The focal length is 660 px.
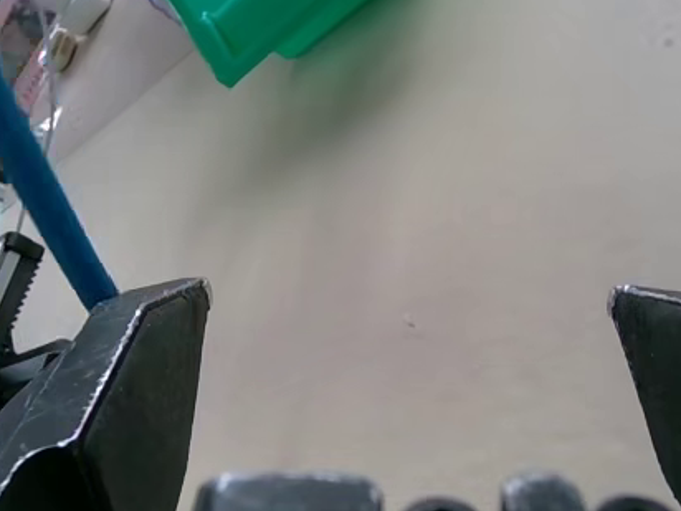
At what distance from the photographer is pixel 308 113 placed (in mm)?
287

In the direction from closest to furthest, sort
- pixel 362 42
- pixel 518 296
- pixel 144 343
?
pixel 144 343
pixel 518 296
pixel 362 42

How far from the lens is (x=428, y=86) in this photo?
0.753 ft

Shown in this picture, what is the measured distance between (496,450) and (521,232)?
5.8cm

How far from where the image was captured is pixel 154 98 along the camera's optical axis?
0.456 m

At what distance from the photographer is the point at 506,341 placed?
6.48 inches

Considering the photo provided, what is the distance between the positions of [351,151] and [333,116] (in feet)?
0.087

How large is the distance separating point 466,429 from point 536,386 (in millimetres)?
22

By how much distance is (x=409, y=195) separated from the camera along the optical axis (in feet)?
0.710

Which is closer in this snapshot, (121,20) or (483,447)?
(483,447)

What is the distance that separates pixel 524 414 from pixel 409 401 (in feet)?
0.129

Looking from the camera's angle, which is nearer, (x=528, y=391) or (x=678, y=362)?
(x=678, y=362)

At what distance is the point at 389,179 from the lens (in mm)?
227

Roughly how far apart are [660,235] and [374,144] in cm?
12.0

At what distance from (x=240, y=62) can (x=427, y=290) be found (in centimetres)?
15.4

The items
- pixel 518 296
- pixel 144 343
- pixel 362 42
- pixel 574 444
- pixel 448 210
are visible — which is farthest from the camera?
pixel 362 42

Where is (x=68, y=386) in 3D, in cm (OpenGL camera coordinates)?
(-2.7, -1.3, -6.5)

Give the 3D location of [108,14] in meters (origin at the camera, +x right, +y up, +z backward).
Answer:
(-0.233, 0.241, -0.671)

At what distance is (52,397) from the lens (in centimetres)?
6.4

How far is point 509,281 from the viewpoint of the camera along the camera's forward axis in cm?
17.1

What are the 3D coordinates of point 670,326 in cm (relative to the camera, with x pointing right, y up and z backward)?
(4.4, -0.9, -8.5)

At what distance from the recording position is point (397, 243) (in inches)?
8.34

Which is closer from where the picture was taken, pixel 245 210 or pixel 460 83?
pixel 460 83
